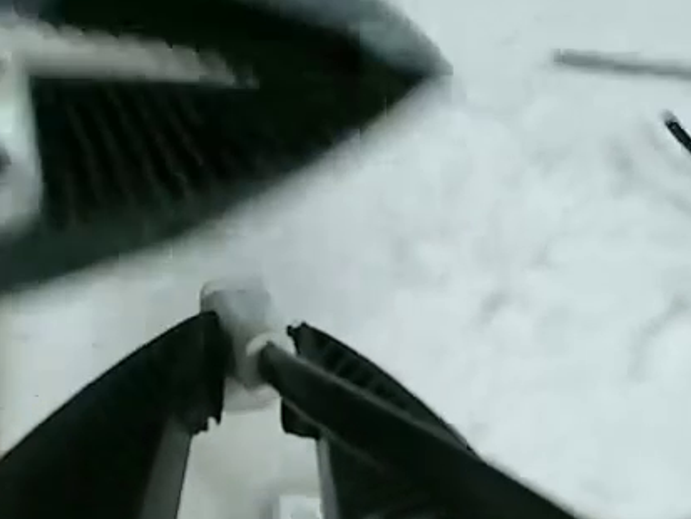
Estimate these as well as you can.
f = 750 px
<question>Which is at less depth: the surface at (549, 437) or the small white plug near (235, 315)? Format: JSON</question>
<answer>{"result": "small white plug near (235, 315)"}</answer>
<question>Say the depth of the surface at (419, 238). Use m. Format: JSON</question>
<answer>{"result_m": 0.267}</answer>
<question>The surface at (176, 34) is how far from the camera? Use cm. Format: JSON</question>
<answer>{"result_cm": 9.3}</answer>
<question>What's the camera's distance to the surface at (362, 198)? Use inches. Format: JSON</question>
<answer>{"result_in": 10.7}</answer>
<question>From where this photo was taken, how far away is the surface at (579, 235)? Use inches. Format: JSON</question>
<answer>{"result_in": 10.7}</answer>
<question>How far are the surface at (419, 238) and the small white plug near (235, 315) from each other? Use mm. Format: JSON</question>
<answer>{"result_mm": 141}</answer>
